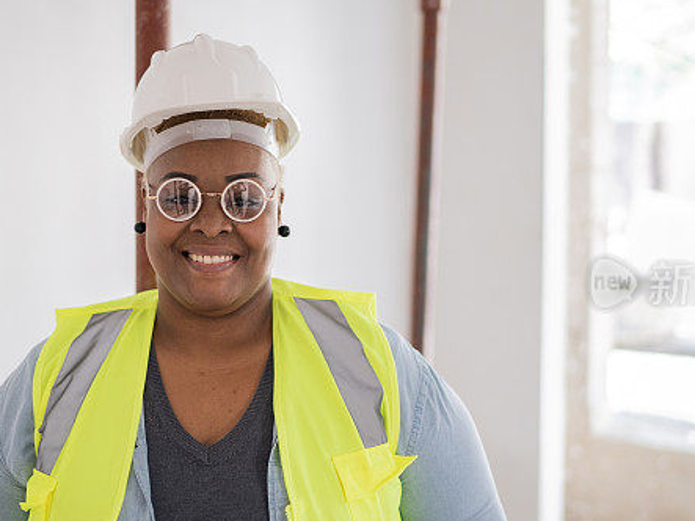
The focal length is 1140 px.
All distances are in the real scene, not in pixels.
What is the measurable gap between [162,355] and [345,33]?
1894mm

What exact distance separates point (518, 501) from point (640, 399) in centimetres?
115

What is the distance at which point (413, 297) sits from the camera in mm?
2761

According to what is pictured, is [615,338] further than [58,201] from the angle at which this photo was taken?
Yes

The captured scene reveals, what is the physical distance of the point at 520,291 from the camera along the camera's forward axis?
11.4 ft

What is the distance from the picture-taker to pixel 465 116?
3511 mm

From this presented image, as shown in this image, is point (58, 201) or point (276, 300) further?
point (58, 201)

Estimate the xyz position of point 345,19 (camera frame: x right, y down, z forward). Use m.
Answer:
(-0.01, -0.68, 3.22)

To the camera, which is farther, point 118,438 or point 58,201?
point 58,201

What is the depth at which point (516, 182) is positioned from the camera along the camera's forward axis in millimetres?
3450

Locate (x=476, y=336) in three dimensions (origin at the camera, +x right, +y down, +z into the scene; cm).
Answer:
(40, 24, 356)

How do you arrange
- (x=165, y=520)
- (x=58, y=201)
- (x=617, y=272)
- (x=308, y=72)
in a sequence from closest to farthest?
(x=165, y=520), (x=58, y=201), (x=308, y=72), (x=617, y=272)

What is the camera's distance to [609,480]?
14.2 feet

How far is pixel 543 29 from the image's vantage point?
3.34 metres

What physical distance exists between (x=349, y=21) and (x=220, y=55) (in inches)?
70.6

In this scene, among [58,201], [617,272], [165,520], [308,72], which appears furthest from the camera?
[617,272]

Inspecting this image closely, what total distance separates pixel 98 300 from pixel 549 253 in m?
1.59

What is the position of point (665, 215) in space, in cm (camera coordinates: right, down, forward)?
(126, -18, 454)

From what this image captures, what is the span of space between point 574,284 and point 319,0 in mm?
1727

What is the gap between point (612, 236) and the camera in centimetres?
454

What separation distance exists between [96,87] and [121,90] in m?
0.07

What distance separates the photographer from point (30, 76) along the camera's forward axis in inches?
84.4

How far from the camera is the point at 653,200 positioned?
4.57m
